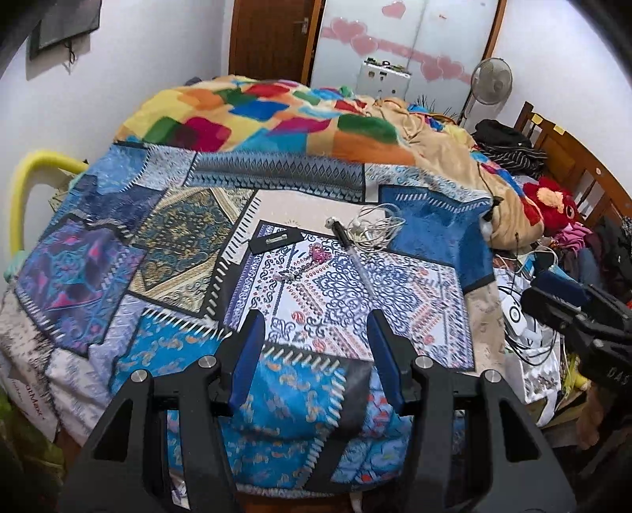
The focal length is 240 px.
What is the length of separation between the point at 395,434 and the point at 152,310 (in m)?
0.32

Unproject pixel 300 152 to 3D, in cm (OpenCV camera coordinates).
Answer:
(-3.2, -20.3, 45.1)

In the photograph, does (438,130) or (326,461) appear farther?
(438,130)

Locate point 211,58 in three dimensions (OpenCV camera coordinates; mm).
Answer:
(-1049, -1972, 1669)

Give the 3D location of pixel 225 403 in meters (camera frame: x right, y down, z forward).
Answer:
(-0.028, 0.046, 0.061)

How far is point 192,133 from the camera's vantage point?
497 millimetres

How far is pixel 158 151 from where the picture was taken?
0.47 metres

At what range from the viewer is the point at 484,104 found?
48.35 inches

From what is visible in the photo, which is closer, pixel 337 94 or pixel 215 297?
pixel 215 297

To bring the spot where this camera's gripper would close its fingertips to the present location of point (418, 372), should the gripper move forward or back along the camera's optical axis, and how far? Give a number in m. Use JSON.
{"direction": "back", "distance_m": 0.060}

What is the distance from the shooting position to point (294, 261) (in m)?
0.31

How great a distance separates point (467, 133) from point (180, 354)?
134.9 cm

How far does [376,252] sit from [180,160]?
0.49m

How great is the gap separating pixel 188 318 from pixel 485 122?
1.56m

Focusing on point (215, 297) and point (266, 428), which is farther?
point (215, 297)

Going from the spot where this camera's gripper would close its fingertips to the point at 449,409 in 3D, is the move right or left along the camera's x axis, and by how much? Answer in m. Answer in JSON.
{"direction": "right", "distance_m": 0.039}

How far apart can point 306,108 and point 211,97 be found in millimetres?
297

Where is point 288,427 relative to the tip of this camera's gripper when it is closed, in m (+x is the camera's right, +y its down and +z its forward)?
(-0.027, 0.137, 0.066)

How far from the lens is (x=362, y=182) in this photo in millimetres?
455

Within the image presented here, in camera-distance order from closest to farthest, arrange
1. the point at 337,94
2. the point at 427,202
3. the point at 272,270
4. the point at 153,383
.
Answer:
the point at 153,383
the point at 272,270
the point at 427,202
the point at 337,94

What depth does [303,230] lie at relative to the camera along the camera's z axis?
34.9 centimetres

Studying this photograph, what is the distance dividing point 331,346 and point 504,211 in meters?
0.58

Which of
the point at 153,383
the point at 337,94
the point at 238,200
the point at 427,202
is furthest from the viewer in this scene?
the point at 337,94

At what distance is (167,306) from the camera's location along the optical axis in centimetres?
24.7

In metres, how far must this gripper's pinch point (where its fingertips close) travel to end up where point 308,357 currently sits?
0.13

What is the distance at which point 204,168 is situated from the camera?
48.8 centimetres

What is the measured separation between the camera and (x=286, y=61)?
193.7 centimetres
